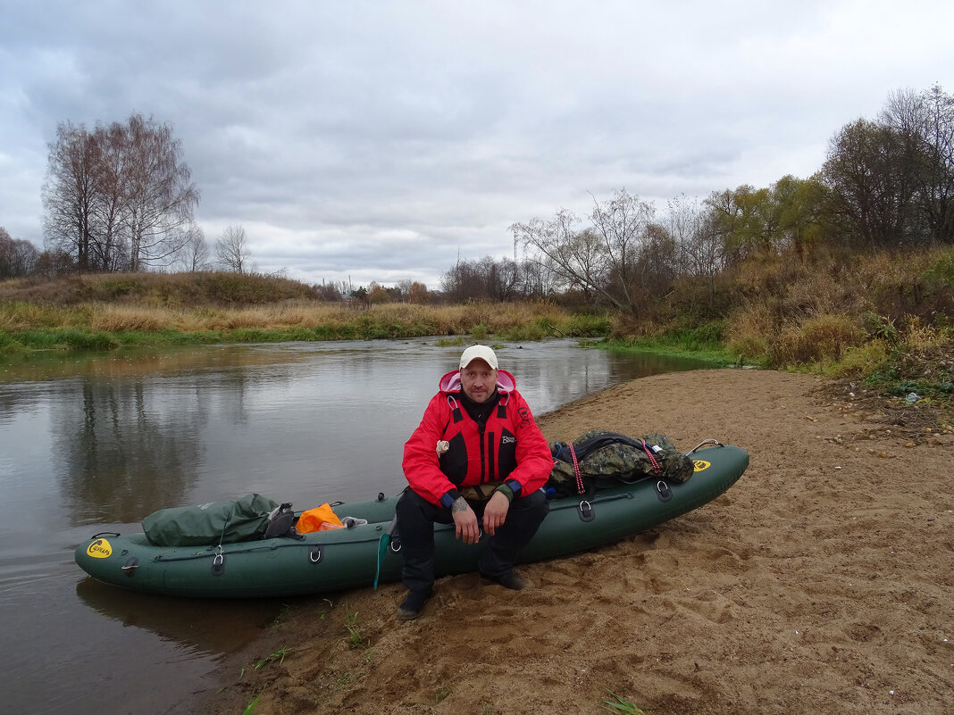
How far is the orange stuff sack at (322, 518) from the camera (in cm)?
368.9
